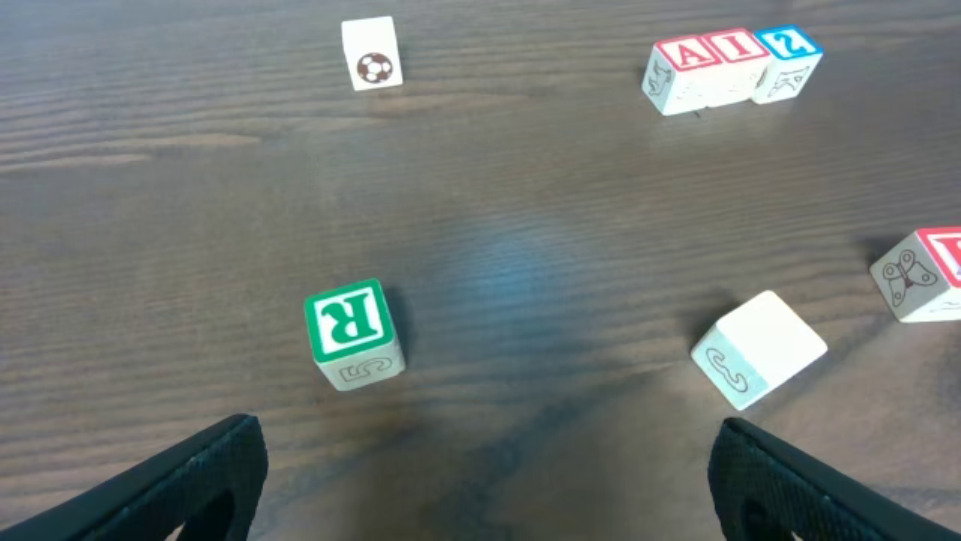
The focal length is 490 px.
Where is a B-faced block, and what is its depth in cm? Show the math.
Position in the image: (685, 62)
Opposite edges: (666, 115), (696, 36)
Size in the image = sqrt((696 - 666)**2 + (115 - 36)**2) = 85 px
Physical size ~ 4.7 cm
Depth = focal length * physical size / size in the image = 490 * 4.7 / 85 = 27.1 cm
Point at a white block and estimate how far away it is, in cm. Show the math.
Position in the image: (371, 53)
Opposite edges: (346, 57), (397, 50)
Size in the image = sqrt((397 - 346)**2 + (57 - 50)**2) = 51 px
Physical size ~ 3.0 cm
Depth = focal length * physical size / size in the image = 490 * 3.0 / 51 = 28.8 cm
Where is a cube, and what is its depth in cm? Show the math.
Position in the image: (916, 272)
Opposite edges: (915, 232), (915, 322)
Size in the image = 322 - 232 = 90 px
Physical size ~ 4.0 cm
Depth = focal length * physical size / size in the image = 490 * 4.0 / 90 = 21.8 cm
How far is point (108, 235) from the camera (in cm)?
24.4
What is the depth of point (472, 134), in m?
0.283
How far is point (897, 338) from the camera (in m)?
0.211
